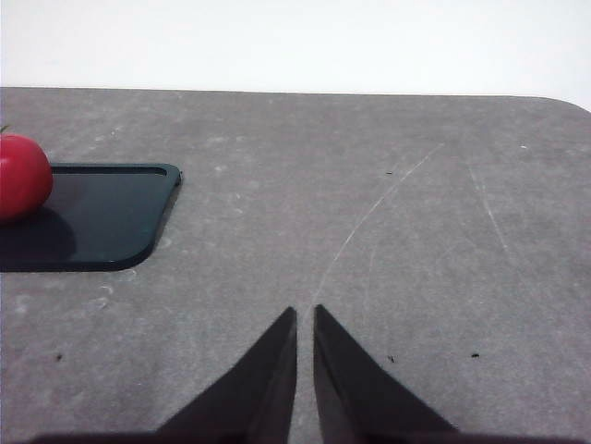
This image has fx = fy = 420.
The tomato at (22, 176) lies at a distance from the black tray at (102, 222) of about 6.7 centimetres.
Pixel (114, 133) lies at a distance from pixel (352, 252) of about 35.7 centimetres.
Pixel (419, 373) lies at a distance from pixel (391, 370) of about 1.6 centimetres.
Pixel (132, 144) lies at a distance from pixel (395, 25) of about 43.3 centimetres.
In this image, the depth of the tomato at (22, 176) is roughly 32.6 centimetres.
